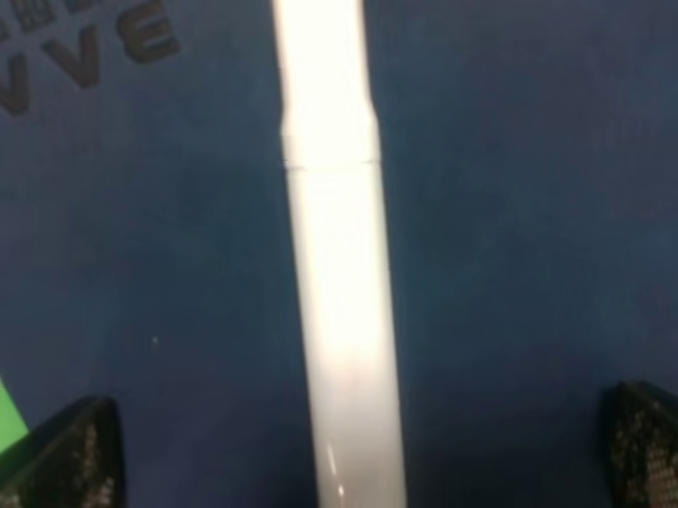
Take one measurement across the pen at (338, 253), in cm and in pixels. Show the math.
True size: about 1.7 cm
Edge pixels: (295, 257), (387, 250)
Size in the image = sqrt((387 - 295)^2 + (257 - 250)^2) = 92 px
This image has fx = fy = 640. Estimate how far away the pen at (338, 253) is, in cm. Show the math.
Depth = focal length * true size / size in the image = 640 * 1.7 / 92 = 11.8 cm
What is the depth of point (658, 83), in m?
0.118
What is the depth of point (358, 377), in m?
0.117
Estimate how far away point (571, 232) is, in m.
0.126
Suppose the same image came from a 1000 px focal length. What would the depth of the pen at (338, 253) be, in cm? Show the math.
Depth = focal length * true size / size in the image = 1000 * 1.7 / 92 = 18.5 cm
